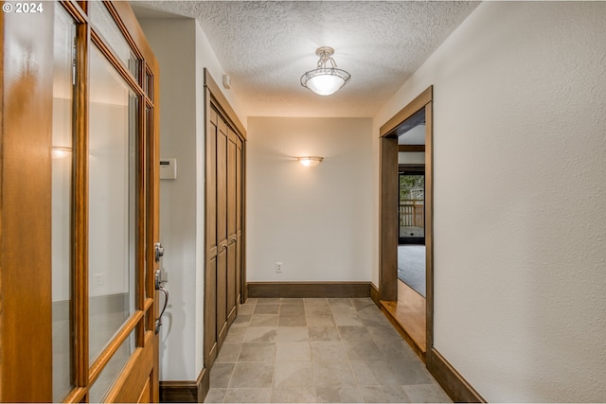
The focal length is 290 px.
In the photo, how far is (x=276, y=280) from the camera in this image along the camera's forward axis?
163 inches

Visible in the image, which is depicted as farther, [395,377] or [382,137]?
[382,137]

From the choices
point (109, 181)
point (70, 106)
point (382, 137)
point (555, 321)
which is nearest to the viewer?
point (70, 106)

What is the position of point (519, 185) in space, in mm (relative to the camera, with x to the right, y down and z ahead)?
(1063, -79, 1431)

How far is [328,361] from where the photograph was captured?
246 cm

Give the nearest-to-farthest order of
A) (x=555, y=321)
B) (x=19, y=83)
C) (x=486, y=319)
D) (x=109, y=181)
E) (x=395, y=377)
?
(x=19, y=83) < (x=109, y=181) < (x=555, y=321) < (x=486, y=319) < (x=395, y=377)

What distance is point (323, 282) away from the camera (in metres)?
4.13

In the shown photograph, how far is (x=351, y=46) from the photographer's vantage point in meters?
2.21

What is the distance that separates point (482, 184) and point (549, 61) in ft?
2.23

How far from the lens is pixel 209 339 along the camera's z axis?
7.50ft

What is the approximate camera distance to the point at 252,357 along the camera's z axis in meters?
2.55

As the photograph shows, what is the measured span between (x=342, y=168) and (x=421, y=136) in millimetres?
2607

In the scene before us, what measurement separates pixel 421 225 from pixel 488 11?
7.80 metres

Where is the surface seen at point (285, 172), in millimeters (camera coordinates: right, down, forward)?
(-248, -416, 4129)

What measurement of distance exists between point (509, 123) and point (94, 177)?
184cm

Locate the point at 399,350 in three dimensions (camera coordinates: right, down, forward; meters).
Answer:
(0.88, 1.36, 2.67)

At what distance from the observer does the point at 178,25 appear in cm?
190

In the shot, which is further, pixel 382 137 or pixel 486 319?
pixel 382 137

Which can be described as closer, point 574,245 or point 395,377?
point 574,245

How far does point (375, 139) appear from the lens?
402 cm

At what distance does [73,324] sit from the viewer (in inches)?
28.9

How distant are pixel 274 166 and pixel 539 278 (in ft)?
10.8

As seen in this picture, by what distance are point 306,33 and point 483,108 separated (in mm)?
1254
